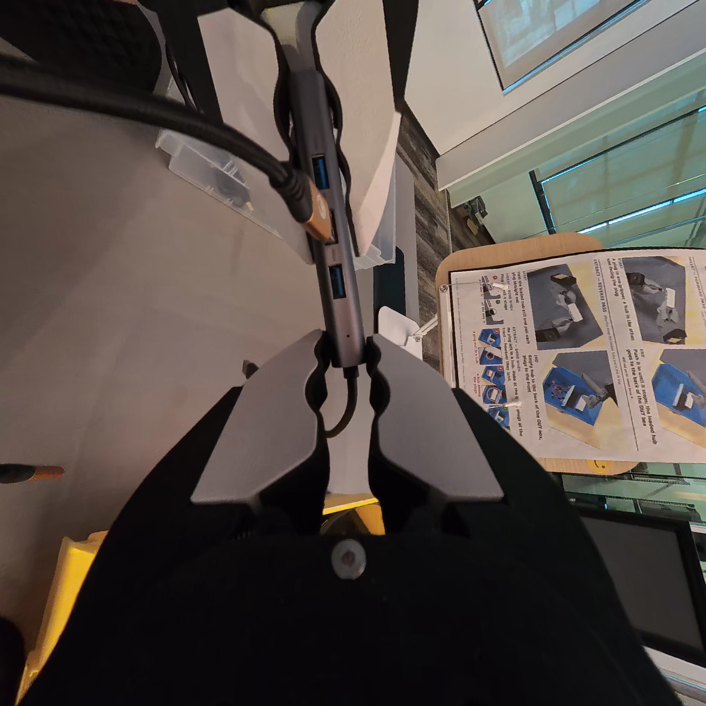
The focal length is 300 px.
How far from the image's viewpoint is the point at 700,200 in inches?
156.53

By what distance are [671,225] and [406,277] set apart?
625.9 centimetres

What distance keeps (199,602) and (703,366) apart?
0.572m

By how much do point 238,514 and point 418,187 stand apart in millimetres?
3208

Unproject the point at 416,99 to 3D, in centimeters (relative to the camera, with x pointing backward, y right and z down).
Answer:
(-268.5, 57.2, -229.5)

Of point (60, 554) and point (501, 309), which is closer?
point (60, 554)

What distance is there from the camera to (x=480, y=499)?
6.4 cm

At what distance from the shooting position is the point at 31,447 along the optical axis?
0.209 metres

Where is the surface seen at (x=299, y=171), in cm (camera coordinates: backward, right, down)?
(-8.3, -1.5, -5.1)

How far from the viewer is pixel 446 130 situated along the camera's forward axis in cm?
295.7

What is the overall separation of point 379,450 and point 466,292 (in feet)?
1.471

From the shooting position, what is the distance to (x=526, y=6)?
2.140 metres

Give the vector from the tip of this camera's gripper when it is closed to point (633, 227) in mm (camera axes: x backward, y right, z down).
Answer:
(-4358, 4270, -1897)

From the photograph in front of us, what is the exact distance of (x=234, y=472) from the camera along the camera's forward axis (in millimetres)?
69

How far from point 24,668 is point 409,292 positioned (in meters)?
0.688

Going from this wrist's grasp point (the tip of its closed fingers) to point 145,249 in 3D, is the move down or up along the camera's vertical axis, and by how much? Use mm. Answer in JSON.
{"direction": "up", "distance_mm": 92}

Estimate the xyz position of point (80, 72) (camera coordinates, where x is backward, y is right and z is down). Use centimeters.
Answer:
(-25.3, -23.2, -23.9)

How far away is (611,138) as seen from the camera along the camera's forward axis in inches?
123.32

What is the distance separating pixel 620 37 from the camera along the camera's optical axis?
2.251m

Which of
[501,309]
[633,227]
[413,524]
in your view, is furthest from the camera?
[633,227]

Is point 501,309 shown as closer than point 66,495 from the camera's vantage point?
No

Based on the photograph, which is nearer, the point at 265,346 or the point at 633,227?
the point at 265,346

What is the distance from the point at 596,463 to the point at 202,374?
479 millimetres

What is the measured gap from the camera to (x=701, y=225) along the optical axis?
4.434m

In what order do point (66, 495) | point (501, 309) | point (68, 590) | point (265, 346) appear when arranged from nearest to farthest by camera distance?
point (68, 590) → point (66, 495) → point (265, 346) → point (501, 309)

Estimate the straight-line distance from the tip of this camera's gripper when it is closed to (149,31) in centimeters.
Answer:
40.7

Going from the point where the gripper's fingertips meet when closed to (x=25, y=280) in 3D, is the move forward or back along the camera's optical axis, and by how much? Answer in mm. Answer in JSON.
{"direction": "forward", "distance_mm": 73}
